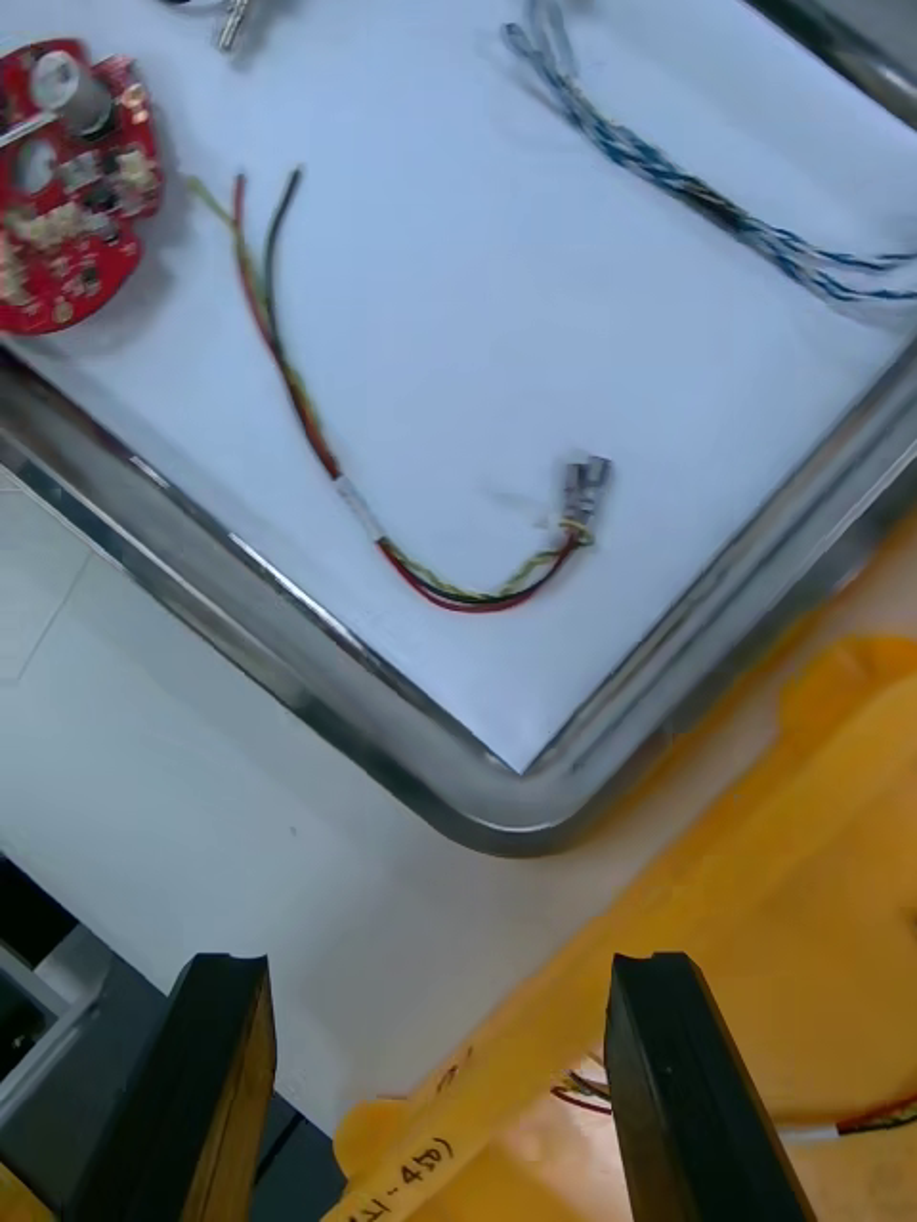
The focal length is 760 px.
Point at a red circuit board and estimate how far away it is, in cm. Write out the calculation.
Pixel: (65, 252)
Endpoints: (82, 46), (82, 319)
Size in the image = 319 - 46 = 273 px
Actual size ~ 8.5 cm
Depth = focal length * actual size / size in the image = 760 * 8.5 / 273 = 23.7 cm
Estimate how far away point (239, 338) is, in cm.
24.4
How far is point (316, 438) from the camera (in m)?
0.246
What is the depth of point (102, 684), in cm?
28.6
